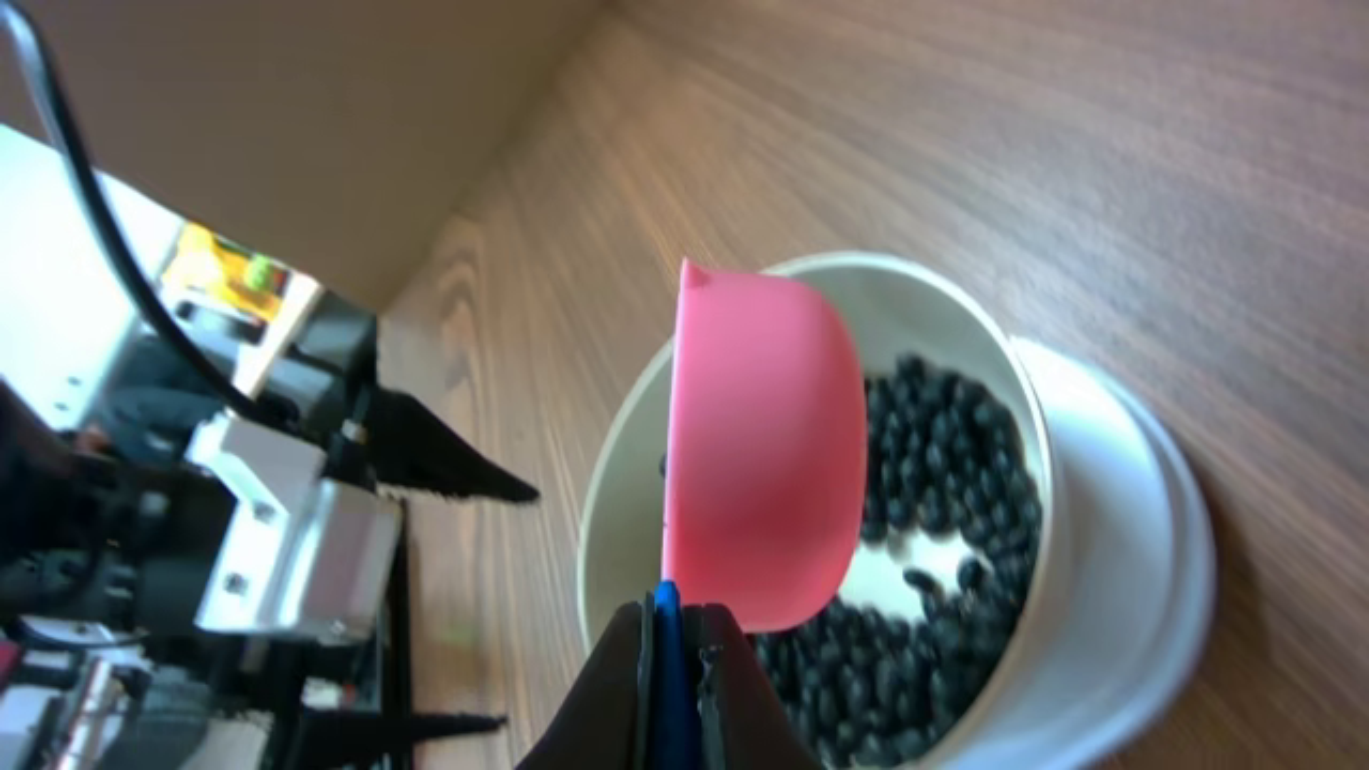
Input: Now determine: the pink scoop or the scale seen at column 1124, row 644, which is farther from the camera?
Output: The scale.
Input: Longest visible extent of the pink scoop in centimeters?
Output: 6.3 centimeters.
Input: Which one's further back, the blue handle or the bowl?
Output: The bowl.
